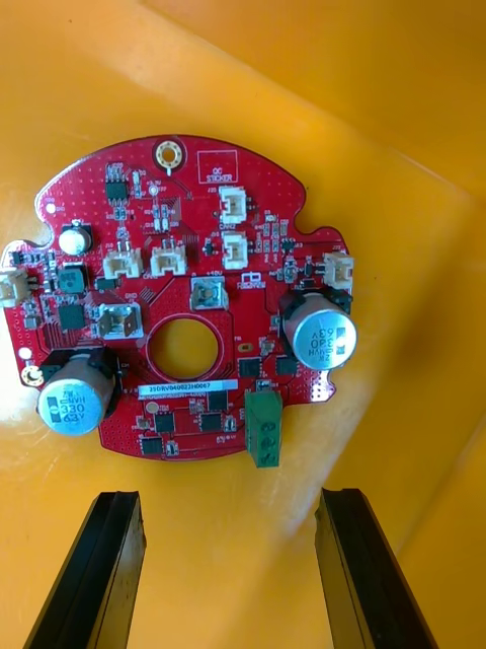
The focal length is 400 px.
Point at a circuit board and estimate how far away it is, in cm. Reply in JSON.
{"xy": [126, 244], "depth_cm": 9.8}
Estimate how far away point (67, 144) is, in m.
0.105
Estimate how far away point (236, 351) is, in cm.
11.1
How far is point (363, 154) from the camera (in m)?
0.111
